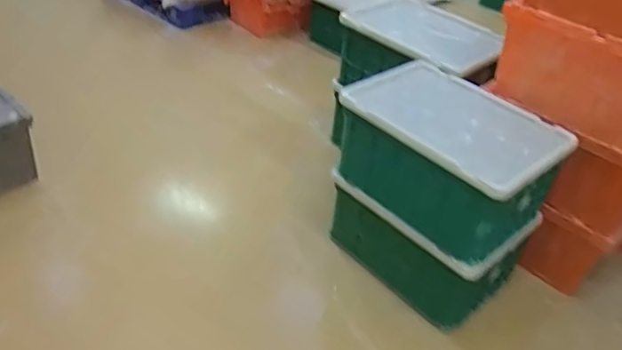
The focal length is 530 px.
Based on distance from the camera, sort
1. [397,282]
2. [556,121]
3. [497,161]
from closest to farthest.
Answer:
[497,161] < [556,121] < [397,282]

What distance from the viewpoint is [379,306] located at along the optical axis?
1.858 m

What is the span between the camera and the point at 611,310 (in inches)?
75.16

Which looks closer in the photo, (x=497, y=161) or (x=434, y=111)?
(x=497, y=161)

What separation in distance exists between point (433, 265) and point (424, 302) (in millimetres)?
155

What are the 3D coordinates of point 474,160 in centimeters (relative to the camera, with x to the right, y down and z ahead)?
(46.6, -4.2, 150.4)

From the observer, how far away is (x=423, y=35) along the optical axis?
2.312 metres

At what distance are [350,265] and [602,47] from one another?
1.063 metres

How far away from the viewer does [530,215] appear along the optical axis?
1.719 meters

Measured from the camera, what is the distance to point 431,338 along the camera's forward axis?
1.777m

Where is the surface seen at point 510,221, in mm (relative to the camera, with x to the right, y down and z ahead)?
(602, 141, 1596)

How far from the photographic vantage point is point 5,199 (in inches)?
88.30

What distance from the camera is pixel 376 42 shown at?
225.5 cm

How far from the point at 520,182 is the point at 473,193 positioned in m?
0.129

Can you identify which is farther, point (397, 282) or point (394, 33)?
point (394, 33)

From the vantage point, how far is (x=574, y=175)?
75.56 inches

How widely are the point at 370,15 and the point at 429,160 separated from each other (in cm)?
109.8

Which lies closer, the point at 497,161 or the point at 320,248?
the point at 497,161

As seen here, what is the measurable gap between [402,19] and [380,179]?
926 millimetres

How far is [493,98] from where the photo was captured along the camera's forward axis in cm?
177.6

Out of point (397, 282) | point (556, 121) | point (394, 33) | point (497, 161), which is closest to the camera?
point (497, 161)

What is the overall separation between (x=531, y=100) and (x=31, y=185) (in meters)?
2.042

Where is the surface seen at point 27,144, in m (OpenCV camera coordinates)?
(-1.184, -0.128, 2.212)
